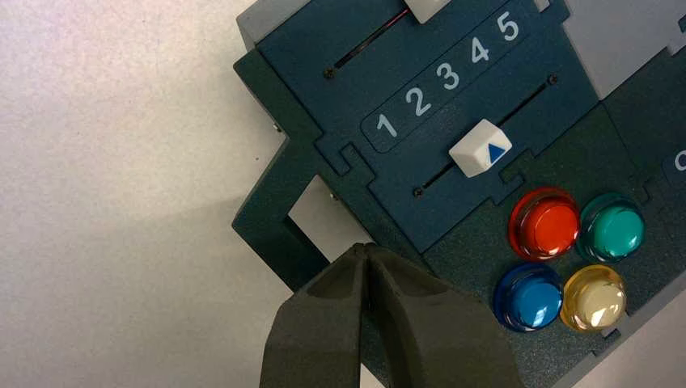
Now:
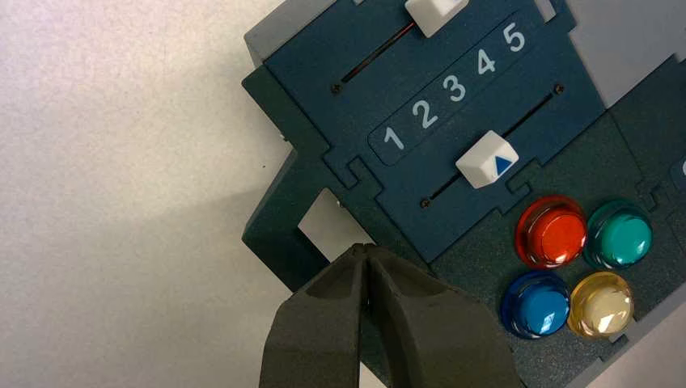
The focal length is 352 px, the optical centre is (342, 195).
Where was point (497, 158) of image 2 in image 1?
[491, 146]
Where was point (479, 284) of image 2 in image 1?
[472, 276]
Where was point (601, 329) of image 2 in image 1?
[594, 323]
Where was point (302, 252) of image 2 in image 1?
[293, 240]
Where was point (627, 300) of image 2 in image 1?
[619, 293]
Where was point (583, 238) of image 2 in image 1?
[576, 230]
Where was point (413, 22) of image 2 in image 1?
[407, 8]
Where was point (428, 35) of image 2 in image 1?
[422, 22]
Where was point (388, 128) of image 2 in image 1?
[381, 115]
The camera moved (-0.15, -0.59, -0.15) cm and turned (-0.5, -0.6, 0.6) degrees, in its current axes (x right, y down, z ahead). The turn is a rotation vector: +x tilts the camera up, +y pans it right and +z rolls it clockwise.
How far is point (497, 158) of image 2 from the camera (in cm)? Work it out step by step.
Same point in image 1: (491, 146)
Lens distortion: small
With the camera's turn undone = (491, 146) rotated by (0.5, 0.6, -0.6) degrees = (495, 141)
Disparity in y = 141 - 158 = -17 px
Pixels from centre = 141 - 195 = -54 px
Depth = (focal length * move down - pixels from centre * move ahead) / disparity = (352 * (-0.59) - (-54) * (-0.15)) / (-17) = (-207.68 - 8.1) / (-17) = -215.78 / (-17) = 12.7 cm
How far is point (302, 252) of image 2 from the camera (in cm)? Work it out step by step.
Same point in image 1: (293, 240)
Lens distortion: small
With the camera's turn undone = (293, 240) rotated by (0.5, 0.6, -0.6) degrees = (297, 237)
Disparity in y = 237 - 252 = -15 px
Pixels from centre = 237 - 195 = 42 px
Depth = (focal length * move down - pixels from centre * move ahead) / disparity = (352 * (-0.59) - 42 * (-0.15)) / (-15) = (-207.68 - (-6.3)) / (-15) = -201.38 / (-15) = 13.4 cm
